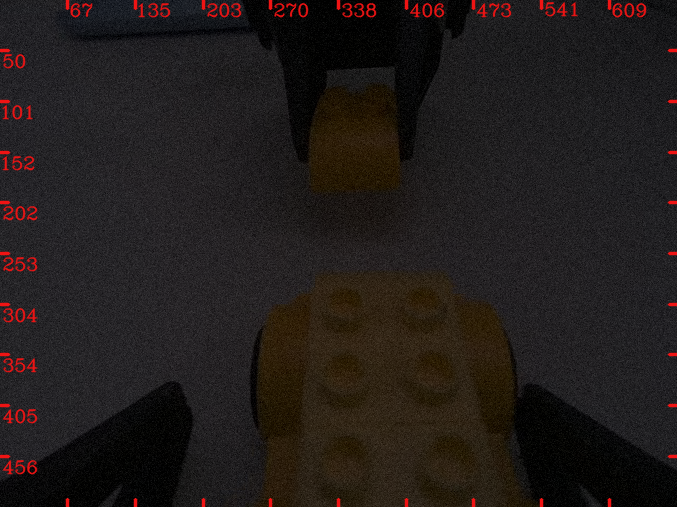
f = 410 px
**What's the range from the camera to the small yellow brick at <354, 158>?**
5.5 inches

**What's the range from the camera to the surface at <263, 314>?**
5.5 inches

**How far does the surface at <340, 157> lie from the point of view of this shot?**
5.5 inches

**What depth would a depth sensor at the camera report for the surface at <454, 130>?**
9.0 inches

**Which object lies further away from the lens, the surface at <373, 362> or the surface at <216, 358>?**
the surface at <216, 358>

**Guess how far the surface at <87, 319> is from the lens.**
5.5 inches

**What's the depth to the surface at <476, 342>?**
3.5 inches

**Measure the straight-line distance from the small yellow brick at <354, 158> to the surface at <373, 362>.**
3.2 inches

